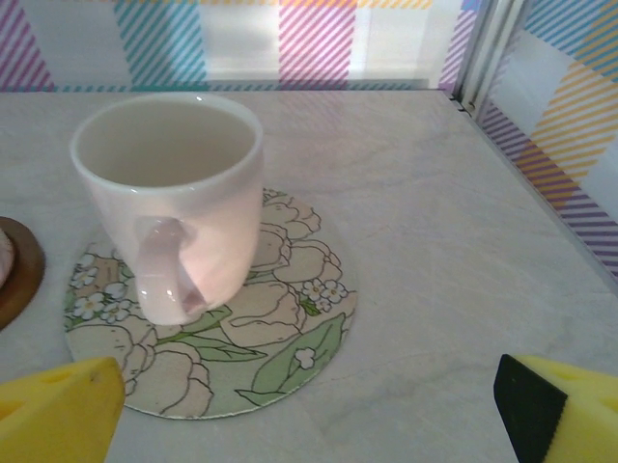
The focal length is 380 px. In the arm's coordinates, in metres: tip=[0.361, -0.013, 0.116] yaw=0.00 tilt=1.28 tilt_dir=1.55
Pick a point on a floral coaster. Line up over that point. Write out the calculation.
Floral coaster: pixel (256, 347)
Spot straight below the gripper: below the picture
Gap right in the picture: about -0.022 m
Gap up in the picture: about 0.066 m
Picture right, in the arm's axes = (cos(yaw), sin(yaw)) = (cos(0.00), sin(0.00)) = (1.000, 0.000)
Picture up, in the arm's axes = (-sin(yaw), cos(yaw)) = (0.000, 1.000)
Move = gap right * picture right + gap up * picture up = -0.022 * (1.000, 0.000) + 0.066 * (0.000, 1.000) = (-0.022, 0.066) m
Goal = tip + move = (0.361, -0.013) + (-0.022, 0.066) = (0.339, 0.053) m
Length of the move = sqrt((-0.022)^2 + 0.066^2) = 0.070 m
Lined up already (within 0.02 m)? 0.070 >= 0.02, so no
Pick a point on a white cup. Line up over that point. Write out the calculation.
White cup: pixel (168, 163)
Spot straight below the gripper: below the picture
Gap right in the picture: about -0.074 m
Gap up in the picture: about 0.133 m
Picture right, in the arm's axes = (cos(yaw), sin(yaw)) = (cos(0.00), sin(0.00)) = (1.000, 0.000)
Picture up, in the arm's axes = (-sin(yaw), cos(yaw)) = (0.000, 1.000)
Move = gap right * picture right + gap up * picture up = -0.074 * (1.000, 0.000) + 0.133 * (0.000, 1.000) = (-0.074, 0.133) m
Goal = tip + move = (0.361, -0.013) + (-0.074, 0.133) = (0.287, 0.120) m
Length of the move = sqrt((-0.074)^2 + 0.133^2) = 0.152 m
Lined up already (within 0.02 m)? 0.152 >= 0.02, so no
